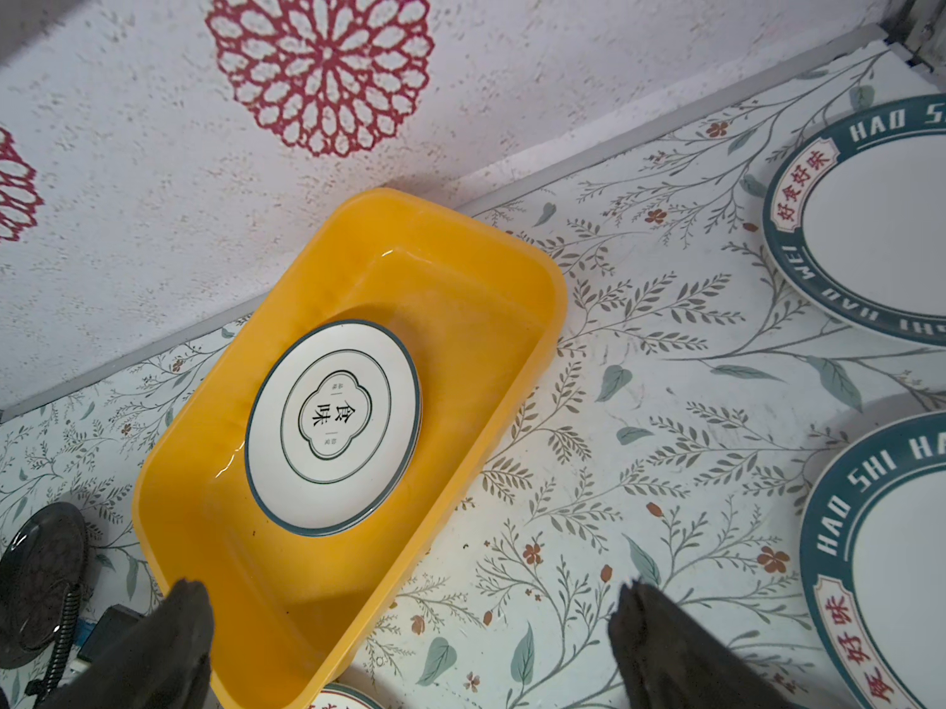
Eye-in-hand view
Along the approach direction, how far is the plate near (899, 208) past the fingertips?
The plate near (899, 208): 23.8 centimetres.
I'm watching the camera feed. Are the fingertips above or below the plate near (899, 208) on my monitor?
In the picture, the fingertips are below the plate near (899, 208).
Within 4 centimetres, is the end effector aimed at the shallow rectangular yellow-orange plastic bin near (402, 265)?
yes
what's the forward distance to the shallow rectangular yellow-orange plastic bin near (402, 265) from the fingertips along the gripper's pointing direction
Roughly 36.3 centimetres ahead of the tips.
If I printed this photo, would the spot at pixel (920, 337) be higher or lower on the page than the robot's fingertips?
In the photo, the spot at pixel (920, 337) appears higher than the robot's fingertips.
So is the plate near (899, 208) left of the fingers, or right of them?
Confirmed: right.
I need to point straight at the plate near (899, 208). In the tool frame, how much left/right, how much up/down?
The gripper should go 33.0 centimetres right and 4.9 centimetres up.
